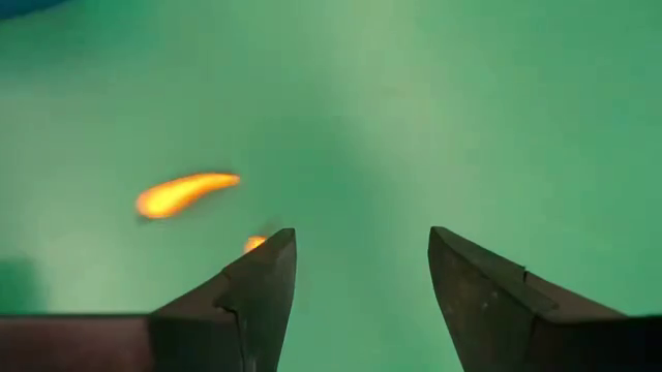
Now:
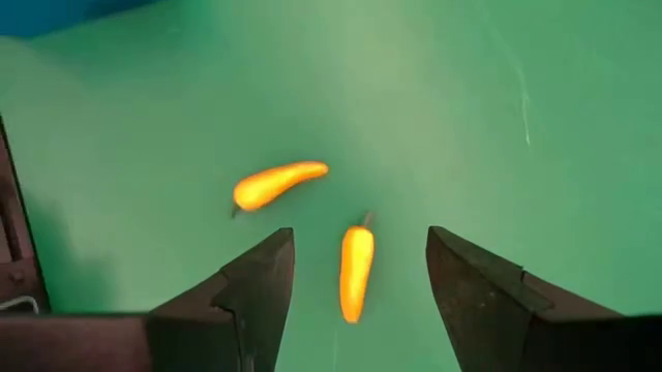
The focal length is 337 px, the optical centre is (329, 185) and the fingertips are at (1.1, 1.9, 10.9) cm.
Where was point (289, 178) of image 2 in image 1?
[195, 189]
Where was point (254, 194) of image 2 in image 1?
[161, 205]
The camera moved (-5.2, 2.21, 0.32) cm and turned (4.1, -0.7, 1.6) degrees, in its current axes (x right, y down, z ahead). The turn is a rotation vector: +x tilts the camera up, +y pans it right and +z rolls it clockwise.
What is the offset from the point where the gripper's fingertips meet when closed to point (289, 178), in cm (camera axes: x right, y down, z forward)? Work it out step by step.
Same point in image 1: (195, 189)
Lens distortion: small
Without the rotation = (195, 189) rotated by (-4.1, 0.7, -1.6) degrees = (200, 217)
Parallax in x = 200 - 289 = -89 px
Pixels from centre = 200 - 329 = -129 px
Depth = (focal length * move right - pixels from centre * move ahead) / parallax = (337 * (-5.2) - (-129) * 0.32) / (-89) = (-1752.4 - (-41.28)) / (-89) = -1711.12 / (-89) = 19.2 cm
Right of the camera = (x - centre x) * depth / focal length = (289 - 329) * 19.2 / 337 = -2.3 cm
Down from the camera = (y - centre y) * depth / focal length = (178 - 185) * 19.2 / 337 = -0.4 cm
Offset = (right, down, depth) - fingertips = (-2.3, -0.4, 19.2) - (1.1, 1.9, 10.9) = (-3.4, -2.3, 8.3) cm
Would the fingertips close on that exact spot? no
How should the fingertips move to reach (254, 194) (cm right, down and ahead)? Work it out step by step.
Same point in image 1: (161, 205)
Lens distortion: small
Without the rotation = (161, 205) rotated by (-4.1, 0.7, -1.6) degrees = (166, 234)
Parallax in x = 166 - 254 = -88 px
Pixels from centre = 166 - 329 = -163 px
Depth = (focal length * move right - pixels from centre * move ahead) / parallax = (337 * (-5.2) - (-163) * 0.32) / (-88) = (-1752.4 - (-52.16)) / (-88) = -1700.24 / (-88) = 19.3 cm
Right of the camera = (x - centre x) * depth / focal length = (254 - 329) * 19.3 / 337 = -4.3 cm
Down from the camera = (y - centre y) * depth / focal length = (194 - 185) * 19.3 / 337 = 0.5 cm
Offset = (right, down, depth) - fingertips = (-4.3, 0.5, 19.3) - (1.1, 1.9, 10.9) = (-5.4, -1.4, 8.4) cm
Would the fingertips close on that exact spot? no
